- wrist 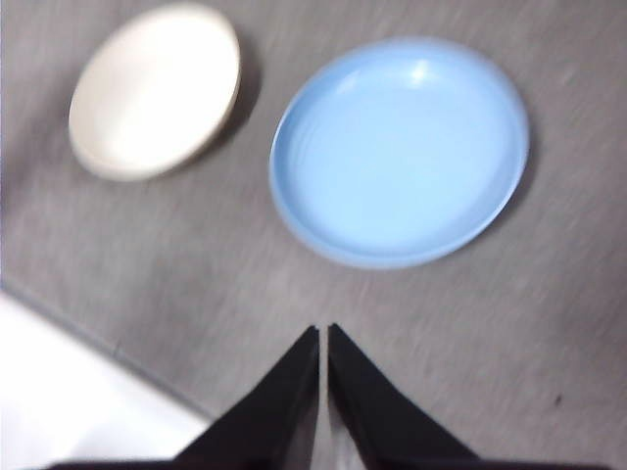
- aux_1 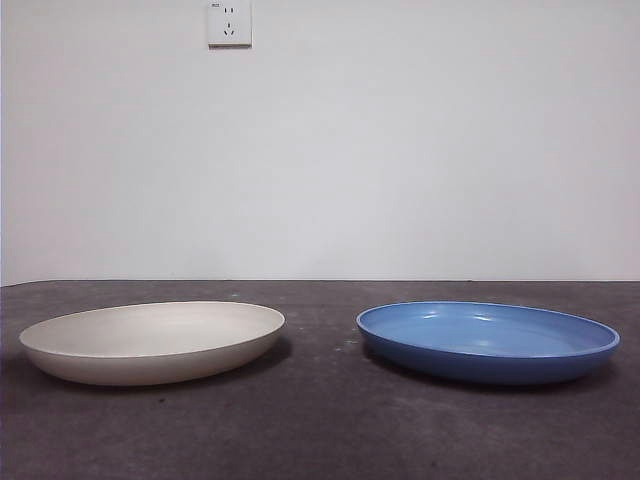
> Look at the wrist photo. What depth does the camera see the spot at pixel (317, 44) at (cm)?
roughly 43.2 centimetres
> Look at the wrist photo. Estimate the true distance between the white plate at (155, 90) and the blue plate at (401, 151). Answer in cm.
roughly 27.6 centimetres
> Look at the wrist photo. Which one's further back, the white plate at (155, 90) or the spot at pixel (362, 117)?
the white plate at (155, 90)
